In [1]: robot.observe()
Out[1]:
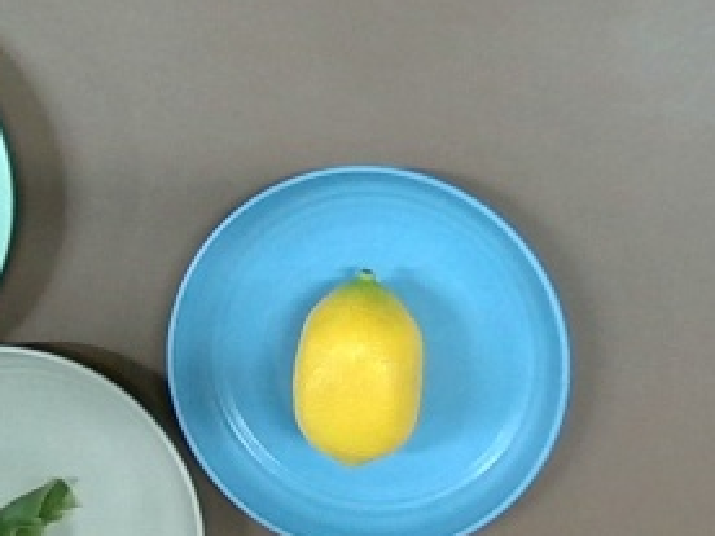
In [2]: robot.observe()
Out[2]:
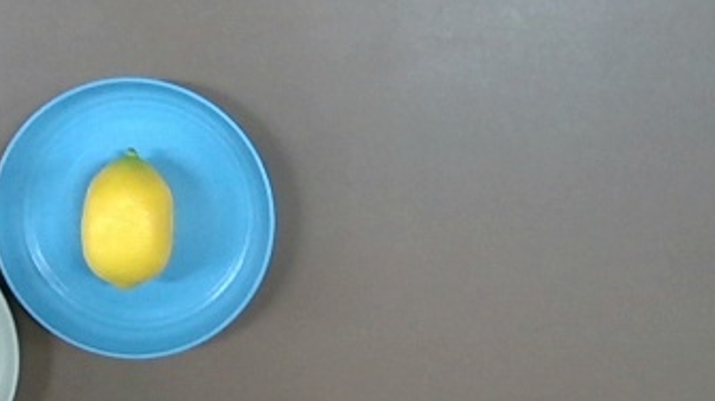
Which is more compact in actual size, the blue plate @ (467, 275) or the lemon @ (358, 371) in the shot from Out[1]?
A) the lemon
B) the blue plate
A)

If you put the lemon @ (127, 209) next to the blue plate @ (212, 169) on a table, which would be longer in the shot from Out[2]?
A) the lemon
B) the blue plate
B)

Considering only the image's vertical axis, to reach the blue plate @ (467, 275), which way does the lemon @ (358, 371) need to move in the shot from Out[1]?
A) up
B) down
A)

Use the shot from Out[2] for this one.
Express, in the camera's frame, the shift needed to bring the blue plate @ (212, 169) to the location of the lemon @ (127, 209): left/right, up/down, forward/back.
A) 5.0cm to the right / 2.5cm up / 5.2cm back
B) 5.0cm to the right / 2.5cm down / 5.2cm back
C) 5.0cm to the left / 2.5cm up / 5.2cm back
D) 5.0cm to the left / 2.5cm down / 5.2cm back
D)

